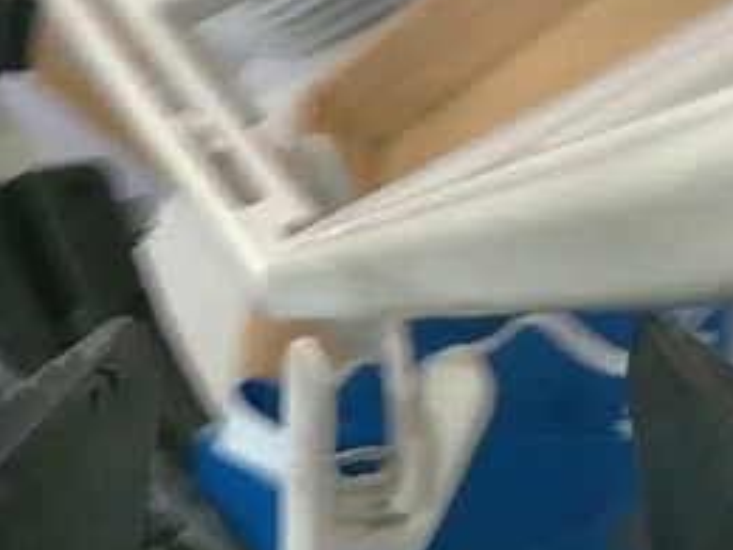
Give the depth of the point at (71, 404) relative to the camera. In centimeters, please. Roughly 11.4 centimetres.
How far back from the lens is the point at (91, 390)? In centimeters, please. Roughly 11.9 centimetres.
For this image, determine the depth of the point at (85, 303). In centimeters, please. Roughly 26.0 centimetres.
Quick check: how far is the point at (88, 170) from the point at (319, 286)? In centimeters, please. Roughly 10.8 centimetres.
